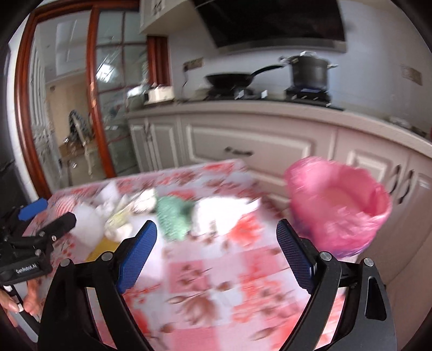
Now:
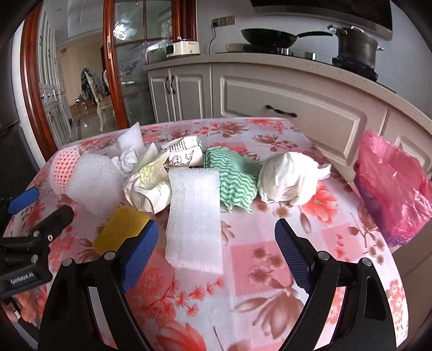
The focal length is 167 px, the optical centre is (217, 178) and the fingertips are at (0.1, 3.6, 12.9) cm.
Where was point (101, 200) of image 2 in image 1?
[91, 235]
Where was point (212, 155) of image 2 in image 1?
[159, 204]
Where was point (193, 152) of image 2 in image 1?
[150, 201]
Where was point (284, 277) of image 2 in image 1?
[201, 284]
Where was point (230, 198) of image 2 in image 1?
[167, 233]
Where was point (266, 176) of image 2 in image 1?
[193, 217]
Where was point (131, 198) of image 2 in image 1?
[107, 234]
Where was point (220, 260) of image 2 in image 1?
[160, 271]
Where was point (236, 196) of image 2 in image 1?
[171, 231]
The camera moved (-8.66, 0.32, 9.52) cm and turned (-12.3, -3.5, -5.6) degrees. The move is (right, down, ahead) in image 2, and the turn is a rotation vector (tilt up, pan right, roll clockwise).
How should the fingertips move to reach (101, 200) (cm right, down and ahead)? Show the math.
Match in image 1: (91, 235)
Lens distortion: too large to triangulate
Depth ≈ 16.1 cm
Right of the camera ≈ -13.6 cm
Down from the camera ≈ 2.6 cm
Offset = (right, down, depth) − fingertips = (-13.6, 2.6, 16.1) − (0.1, 3.6, 12.9) = (-13.7, -1.0, 3.2) cm
Between the fingers? no
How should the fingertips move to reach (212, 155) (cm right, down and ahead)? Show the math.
Match in image 1: (159, 204)
Lens distortion: too large to triangulate
Depth ≈ 21.9 cm
Right of the camera = (x − centre x) × depth ÷ focal length = (212 − 217) × 21.9 ÷ 167 = -0.7 cm
Down from the camera = (y − centre y) × depth ÷ focal length = (155 − 178) × 21.9 ÷ 167 = -3.0 cm
Offset = (right, down, depth) − fingertips = (-0.7, -3.0, 21.9) − (0.1, 3.6, 12.9) = (-0.8, -6.6, 9.0) cm
Between the fingers? no
